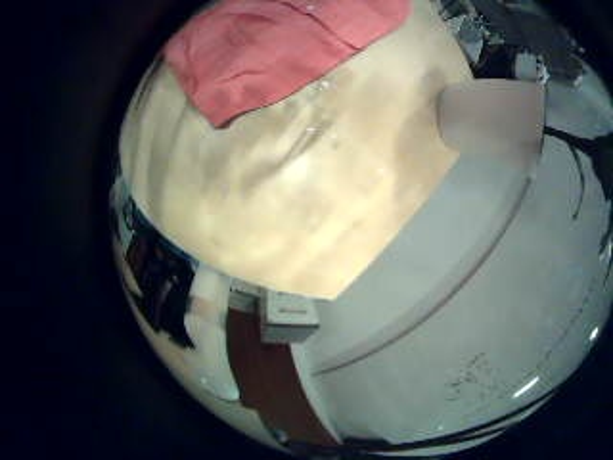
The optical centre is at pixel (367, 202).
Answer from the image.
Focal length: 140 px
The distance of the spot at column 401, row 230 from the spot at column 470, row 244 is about 39.9 centimetres.
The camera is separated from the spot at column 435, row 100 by 24.6 centimetres.
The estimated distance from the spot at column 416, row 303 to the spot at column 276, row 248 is 70.7 centimetres.
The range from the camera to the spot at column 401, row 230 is 85.9 centimetres.
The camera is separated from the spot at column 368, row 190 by 27.4 centimetres.
